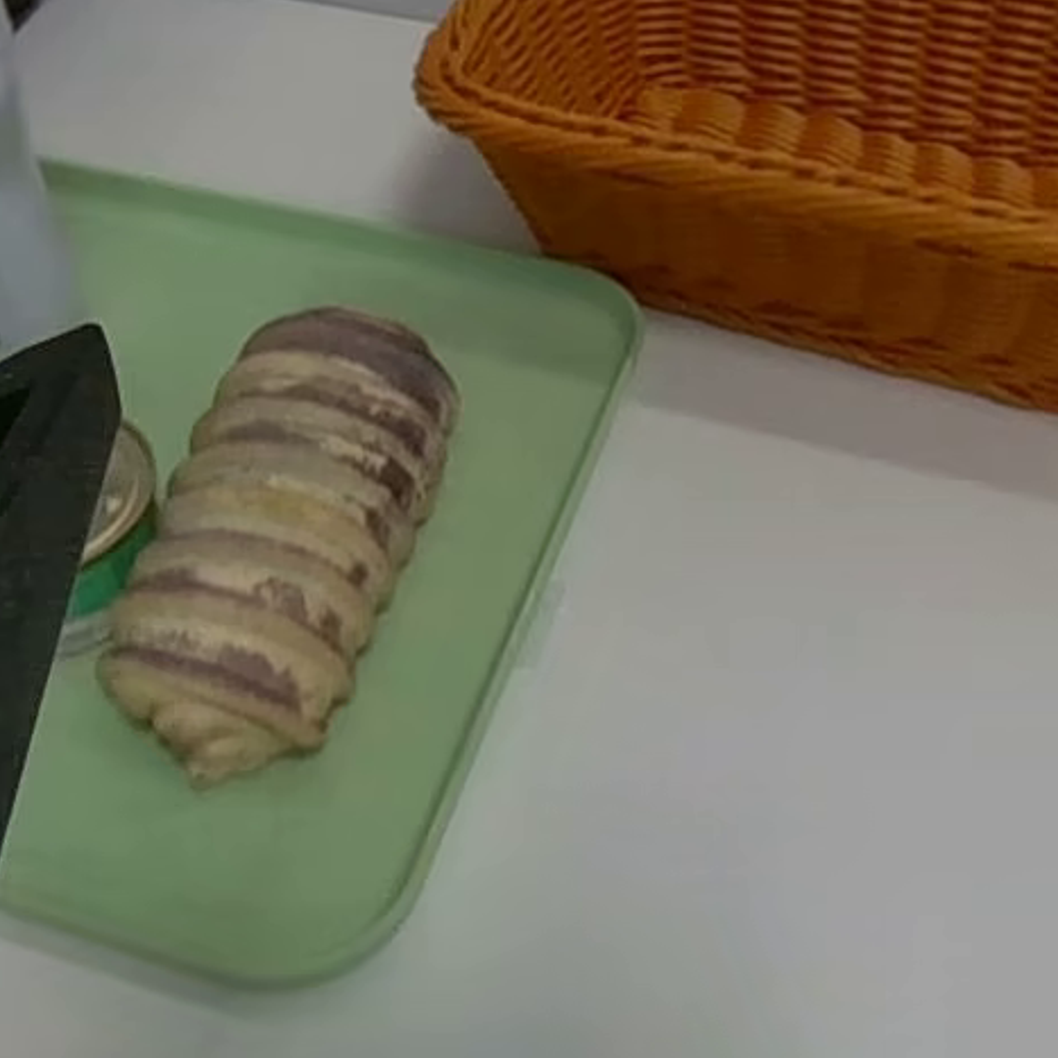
Hey, quick one: is the bread roll or the orange basket at pixel x=936, y=146 the smaller object in real life?
A. the orange basket
B. the bread roll
B
Which way, right or left, should the orange basket at pixel x=936, y=146 be shifted to be centred horizontally in the image?
A. left
B. right
A
As the image shows it, is the orange basket at pixel x=936, y=146 left or right of the bread roll?
A. left
B. right
B
Pick farther or closer: relative to the camera, which way must the orange basket at pixel x=936, y=146 move to reach the bread roll?
A. farther
B. closer
B
